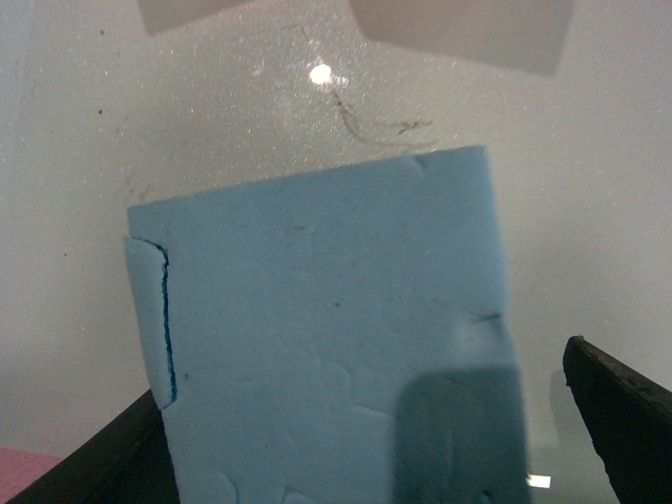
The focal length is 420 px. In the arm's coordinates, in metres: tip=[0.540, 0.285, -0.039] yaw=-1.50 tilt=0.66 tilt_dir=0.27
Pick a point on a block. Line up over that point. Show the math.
Block: pixel (326, 348)
Going straight down, the gripper lands at: (369, 350)
Error right in the image ≈ -0.005 m
Error up in the image ≈ 0.004 m
Image right, in the arm's axes = (cos(yaw), sin(yaw)) = (cos(-1.50), sin(-1.50)) = (0.071, -0.997)
Image up, in the arm's axes = (-sin(yaw), cos(yaw)) = (0.997, 0.071)
Move = error right × image right + error up × image up = -0.005 × (0.071, -0.997) + 0.004 × (0.997, 0.071) = (0.004, 0.005) m
New position = tip + move = (0.540, 0.285) + (0.004, 0.005) = (0.544, 0.290) m
Distance to move = √(0.004² + 0.005²) = 0.006 m
Lined up before moving (within 0.02 m)? 0.006 < 0.02, so yes
